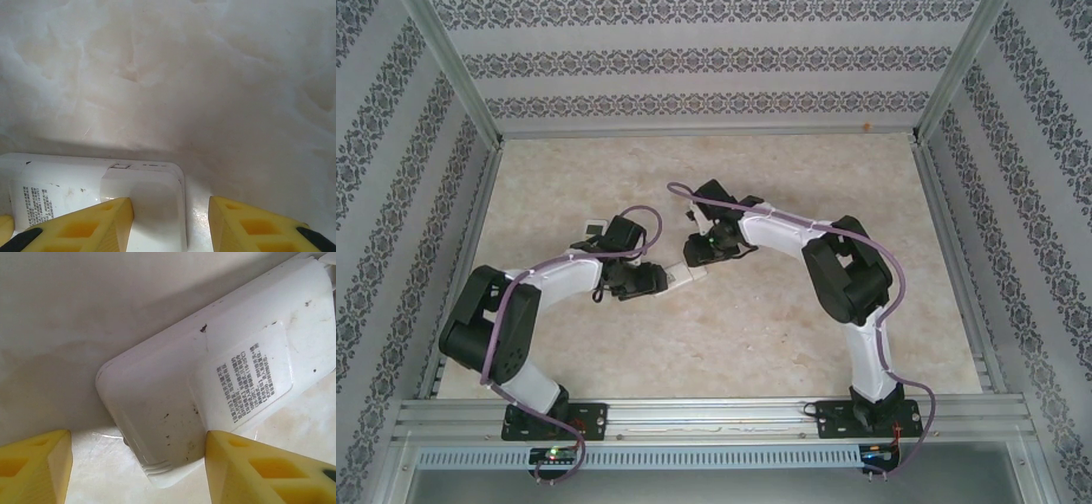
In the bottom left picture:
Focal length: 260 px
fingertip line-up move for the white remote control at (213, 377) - 2.5 cm right, 2.5 cm up.
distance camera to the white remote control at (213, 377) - 8.7 cm.
